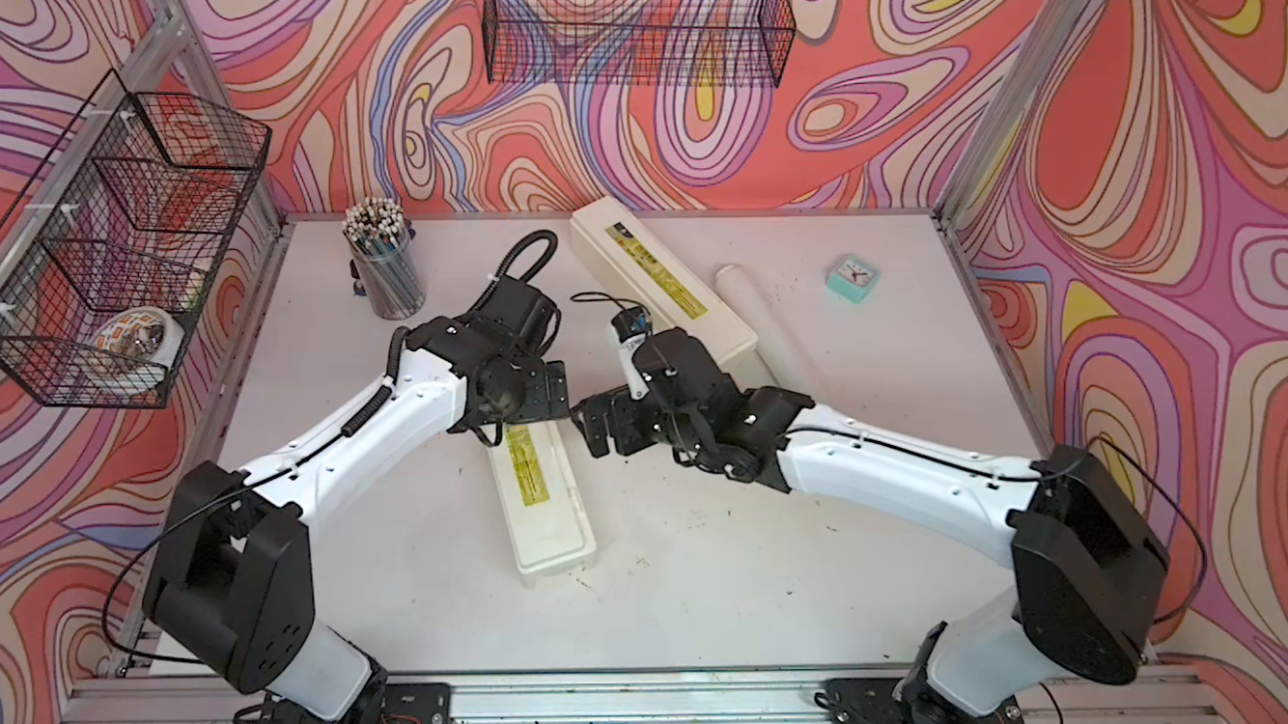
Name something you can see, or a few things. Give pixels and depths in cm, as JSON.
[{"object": "cup of pencils", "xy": [381, 234], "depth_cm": 95.6}, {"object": "patterned bowl in basket", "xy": [152, 333], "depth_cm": 74.0}, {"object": "small teal box", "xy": [852, 278], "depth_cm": 111.2}]
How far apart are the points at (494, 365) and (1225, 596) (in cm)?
79.2
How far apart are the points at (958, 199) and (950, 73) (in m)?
0.244
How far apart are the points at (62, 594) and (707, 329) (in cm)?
80.9
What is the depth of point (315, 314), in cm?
112.9
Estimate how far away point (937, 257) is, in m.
1.183
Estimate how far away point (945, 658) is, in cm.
62.0
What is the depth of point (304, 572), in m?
0.441
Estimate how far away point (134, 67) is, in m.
0.869
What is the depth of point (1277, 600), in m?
0.682
